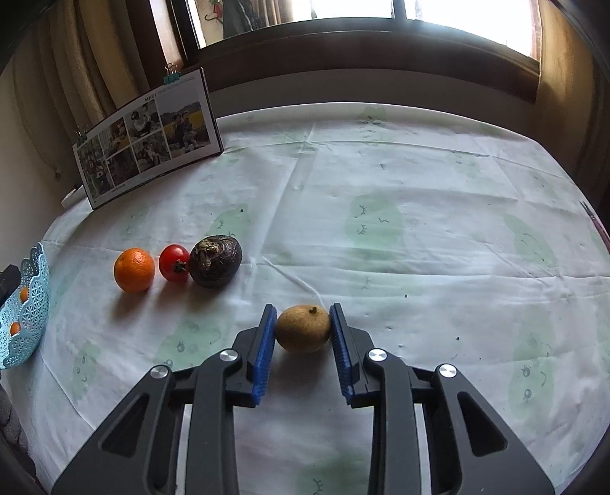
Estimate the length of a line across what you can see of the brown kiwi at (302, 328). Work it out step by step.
True size ~ 2.4 cm
Edge pixels: (302, 304), (303, 353)
Apparent size = sqrt((303 - 302)**2 + (353 - 304)**2) = 49 px
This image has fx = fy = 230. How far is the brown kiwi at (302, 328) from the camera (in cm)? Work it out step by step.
Distance = focal length * true size / apparent size = 230 * 2.4 / 49 = 11.3 cm
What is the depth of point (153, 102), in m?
0.246
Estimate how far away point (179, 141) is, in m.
0.287
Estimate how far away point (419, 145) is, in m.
0.242
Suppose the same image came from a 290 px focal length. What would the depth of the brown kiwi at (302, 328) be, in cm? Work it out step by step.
Distance = focal length * true size / apparent size = 290 * 2.4 / 49 = 14.2 cm
